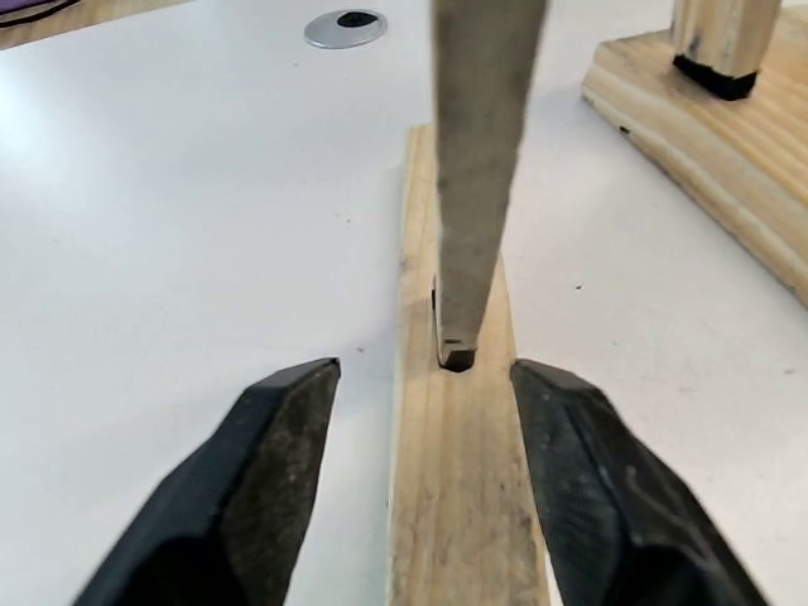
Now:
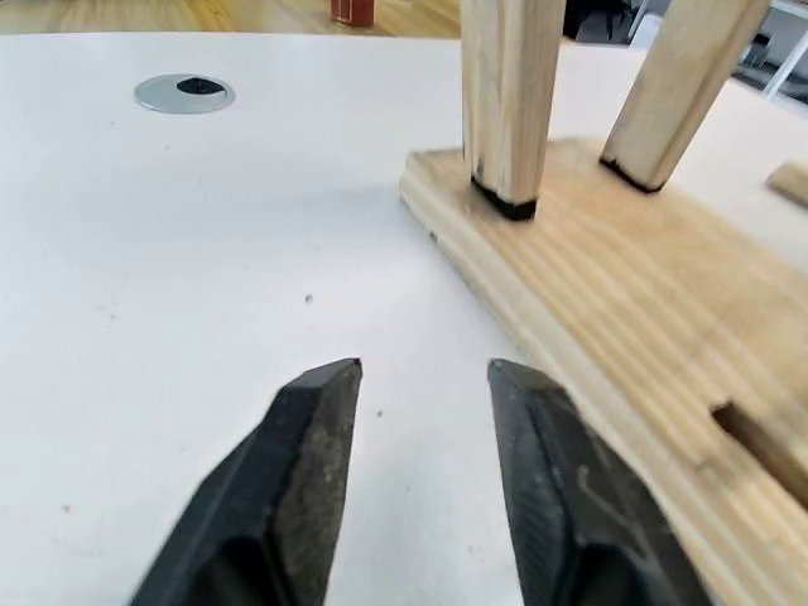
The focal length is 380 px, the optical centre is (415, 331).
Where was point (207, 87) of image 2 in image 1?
[363, 19]
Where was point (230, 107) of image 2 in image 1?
[385, 35]
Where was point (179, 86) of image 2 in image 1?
[339, 22]
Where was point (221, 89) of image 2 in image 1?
[375, 19]
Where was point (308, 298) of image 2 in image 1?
hidden
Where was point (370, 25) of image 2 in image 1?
out of view
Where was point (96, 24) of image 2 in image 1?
out of view
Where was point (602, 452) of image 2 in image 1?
on the gripper
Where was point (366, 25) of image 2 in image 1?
out of view
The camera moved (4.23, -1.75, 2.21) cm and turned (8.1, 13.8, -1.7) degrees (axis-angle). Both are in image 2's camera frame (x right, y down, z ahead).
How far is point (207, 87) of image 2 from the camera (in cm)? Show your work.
In image 1: (363, 19)
Lens distortion: small
Corrected for the turn = (363, 19) rotated by (-8.1, -13.8, 1.7) degrees = (283, 83)
Disparity in x = 283 - 207 = 76 px
Pixels from centre = 283 - 415 = -132 px
Depth = (focal length * move right - pixels from centre * move ahead) / disparity = (380 * 4.23 - (-132) * 2.21) / 76 = (1607.4 - (-291.72)) / 76 = 1899.12 / 76 = 25.0 cm
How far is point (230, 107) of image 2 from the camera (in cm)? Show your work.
In image 1: (385, 35)
Lens distortion: small
Corrected for the turn = (385, 35) rotated by (-8.1, -13.8, 1.7) degrees = (304, 101)
Disparity in x = 304 - 230 = 74 px
Pixels from centre = 304 - 415 = -111 px
Depth = (focal length * move right - pixels from centre * move ahead) / disparity = (380 * 4.23 - (-111) * 2.21) / 74 = (1607.4 - (-245.31)) / 74 = 1852.71 / 74 = 25.0 cm
